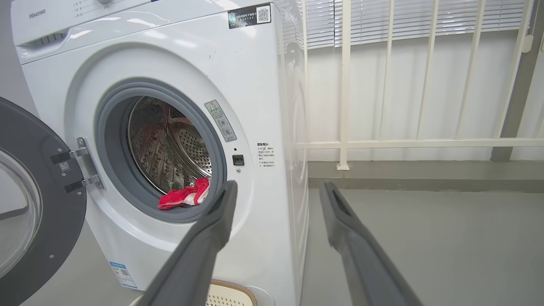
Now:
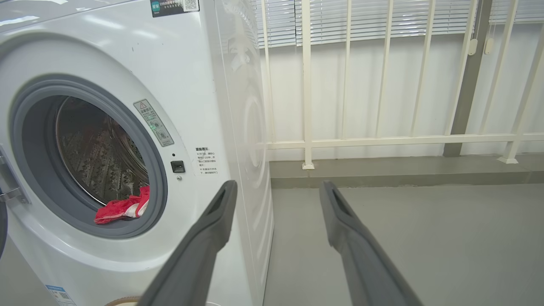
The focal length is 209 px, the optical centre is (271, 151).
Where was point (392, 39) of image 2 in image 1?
[436, 37]
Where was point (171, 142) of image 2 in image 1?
[234, 137]
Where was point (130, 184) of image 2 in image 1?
[181, 177]
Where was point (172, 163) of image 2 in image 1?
[233, 156]
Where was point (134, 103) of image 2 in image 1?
[205, 104]
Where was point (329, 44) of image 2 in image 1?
[369, 44]
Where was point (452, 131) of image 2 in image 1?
[502, 134]
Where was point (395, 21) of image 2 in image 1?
[440, 19]
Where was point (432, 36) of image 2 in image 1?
[482, 33]
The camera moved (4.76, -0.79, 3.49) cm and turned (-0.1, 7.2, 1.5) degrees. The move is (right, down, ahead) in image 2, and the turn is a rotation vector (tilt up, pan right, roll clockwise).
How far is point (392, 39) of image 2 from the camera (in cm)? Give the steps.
Same point in image 1: (436, 37)
Lens distortion: too large to triangulate
Depth by eye ≈ 101.3 cm
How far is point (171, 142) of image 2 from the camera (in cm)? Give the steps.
Same point in image 1: (234, 137)
Lens distortion: small
Without the rotation = (234, 137) rotated by (0.1, -7.2, -1.5) degrees = (206, 138)
Disparity in x = 206 − 171 = 35 px
Pixels from centre = 206 − 271 = -65 px
Depth = (focal length × move right − pixels from centre × move ahead) / disparity = (209 × 4.76 − (-65) × 3.49) / 35 = (994.84 − (-226.85)) / 35 = 1221.69 / 35 = 34.9 cm
